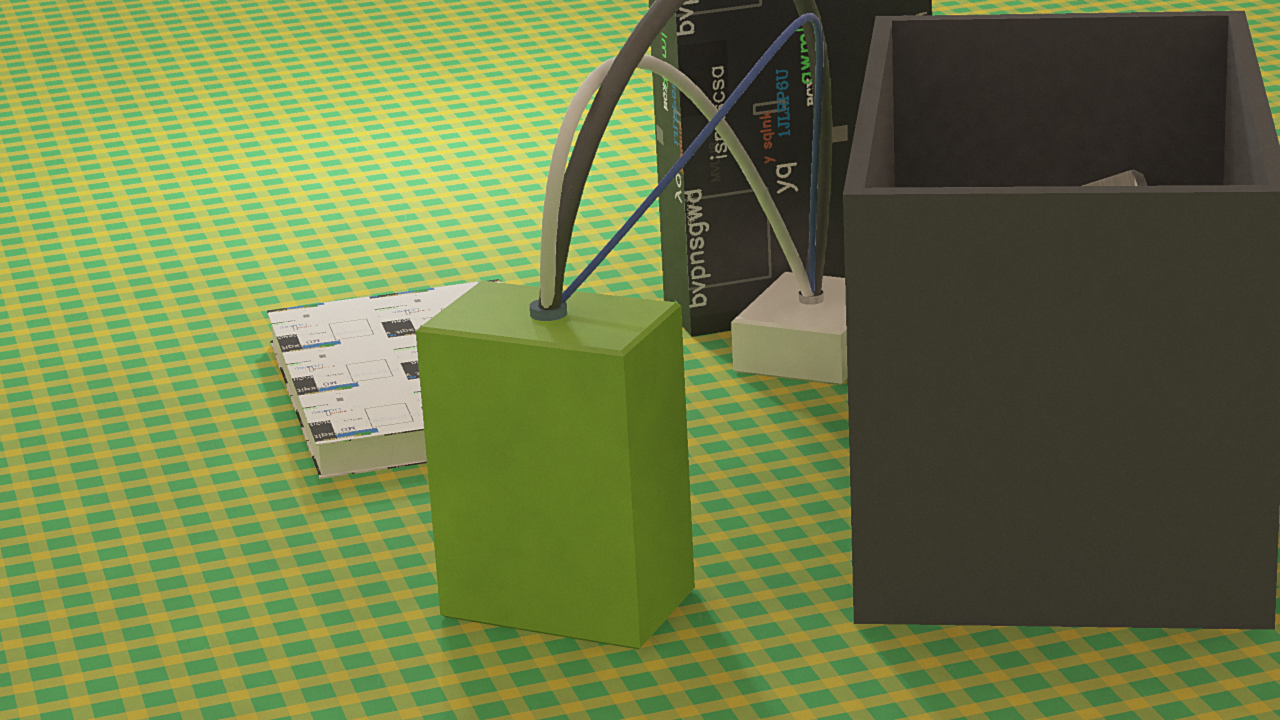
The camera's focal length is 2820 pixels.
What's the depth of the point at 1113,507 in this frame? No need to be exact. Use a full sentence. Answer: From the viewpoint of this photo, the point at 1113,507 is 1.3 m away.
How much deeper does the point at 279,17 sit in the image than the point at 1075,110? No need to be exact. Use a full sentence. Answer: The depth gap between the point at 1075,110 and the farther point at 279,17 is 0.9 m.
Of the two, the point at 607,461 and the point at 633,290, which one is farther back? Use a full sentence. Answer: Seen from the camera, of the point at 607,461 and the point at 633,290 the further one is the point at 633,290.
